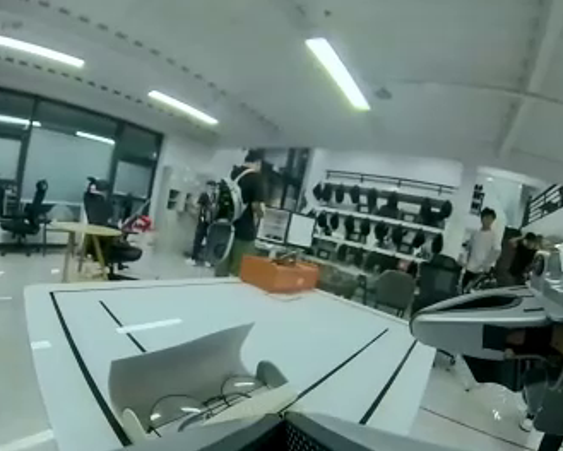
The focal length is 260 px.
From the camera, how far is the case seen at <189, 376>, in cm? No need to be exact. Write numbers in words. Answer: twenty-one centimetres
Length of the straight line joining the spot at pixel <391, 262> and the case seen at <189, 376>, in cm? No need to be exact. Write numbers in words. Answer: three hundred forty-five centimetres
So how far away from us is the spot at pixel <322, 122> in this picture, in cm? No need to be exact. Write numbers in words. Answer: four hundred twenty-eight centimetres
What's the range from the camera to the spot at pixel <199, 58>, in cm? No need to be exact. Write numbers in words. Answer: three hundred nine centimetres
